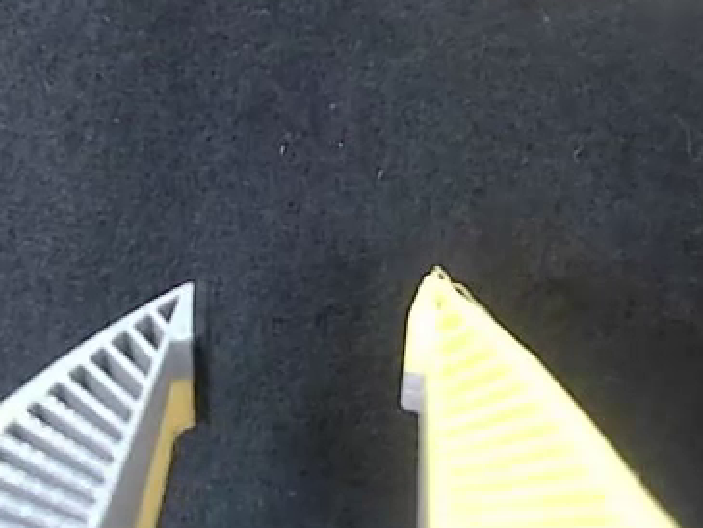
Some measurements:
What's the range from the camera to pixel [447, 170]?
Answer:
152 millimetres.
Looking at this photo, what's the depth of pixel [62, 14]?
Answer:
161 millimetres.
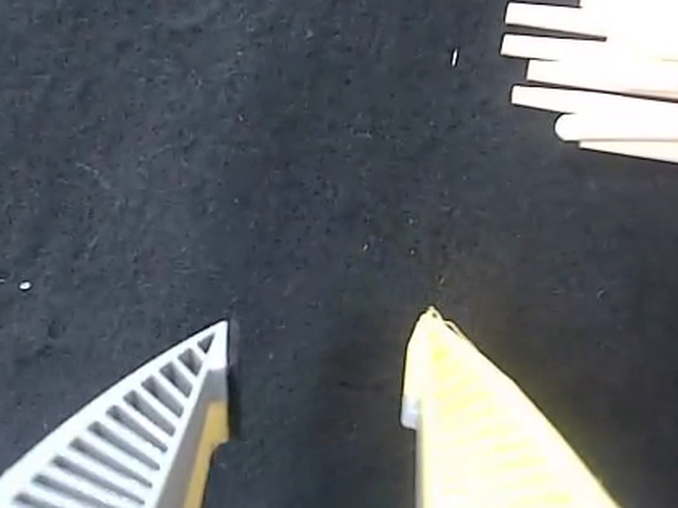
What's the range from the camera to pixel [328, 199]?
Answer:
167 millimetres.
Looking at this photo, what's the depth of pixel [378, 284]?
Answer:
162 millimetres.
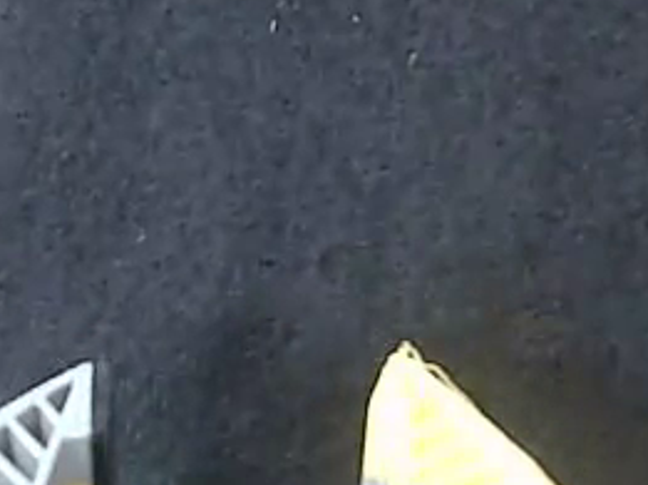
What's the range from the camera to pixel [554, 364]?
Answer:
138 millimetres.
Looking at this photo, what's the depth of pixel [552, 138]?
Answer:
140 millimetres.
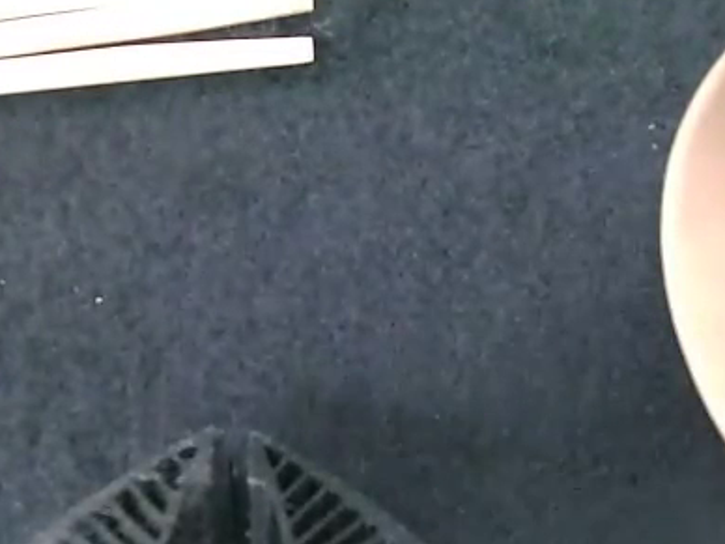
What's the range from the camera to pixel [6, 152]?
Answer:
146 millimetres.
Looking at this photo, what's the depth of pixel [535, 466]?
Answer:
139 millimetres.
